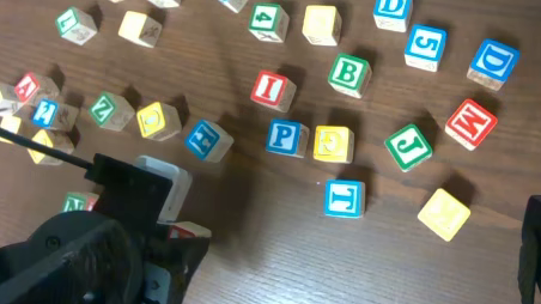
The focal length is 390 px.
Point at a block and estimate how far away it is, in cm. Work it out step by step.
Position in the image: (472, 123)
Edge pixels: (457, 140), (483, 108)
Apparent size = √((483 − 457)² + (140 − 108)²) = 41 px
True size ≈ 3.3 cm
Distance from the camera = focal length × true size / apparent size = 390 × 3.3 / 41 = 31.4 cm
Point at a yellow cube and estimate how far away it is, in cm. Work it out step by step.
Position in the image: (444, 213)
Edge pixels: (432, 230), (455, 199)
Apparent size = √((455 − 432)² + (230 − 199)²) = 39 px
True size ≈ 3.1 cm
Distance from the camera = focal length × true size / apparent size = 390 × 3.1 / 39 = 31.0 cm
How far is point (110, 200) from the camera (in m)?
0.28
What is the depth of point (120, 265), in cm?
9.2
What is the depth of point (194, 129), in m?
0.39
